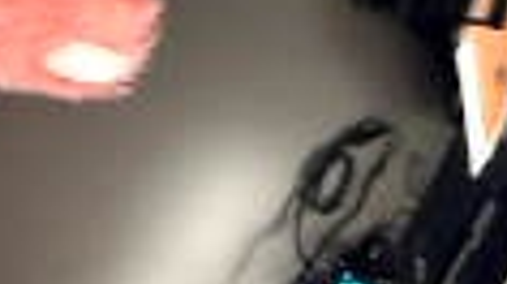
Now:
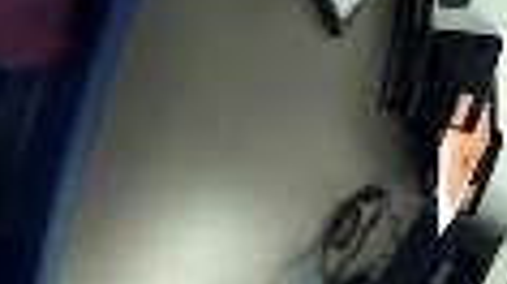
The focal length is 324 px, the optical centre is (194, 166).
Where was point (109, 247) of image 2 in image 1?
out of view
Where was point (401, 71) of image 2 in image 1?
out of view
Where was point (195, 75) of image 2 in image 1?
out of view
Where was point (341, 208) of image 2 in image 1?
[320, 159]
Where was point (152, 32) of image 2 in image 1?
out of view
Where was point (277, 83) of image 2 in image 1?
hidden
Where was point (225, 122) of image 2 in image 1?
hidden
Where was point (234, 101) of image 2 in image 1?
hidden
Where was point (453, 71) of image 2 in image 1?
out of view
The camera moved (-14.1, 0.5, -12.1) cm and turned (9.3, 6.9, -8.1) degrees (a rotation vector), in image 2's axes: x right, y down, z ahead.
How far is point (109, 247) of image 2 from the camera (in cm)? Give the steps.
Match in image 1: out of view, so can't triangulate
Depth by eye ≈ 30.4 cm
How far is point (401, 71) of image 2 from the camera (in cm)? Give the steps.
Match in image 1: out of view, so can't triangulate
Depth by eye ≈ 44.8 cm
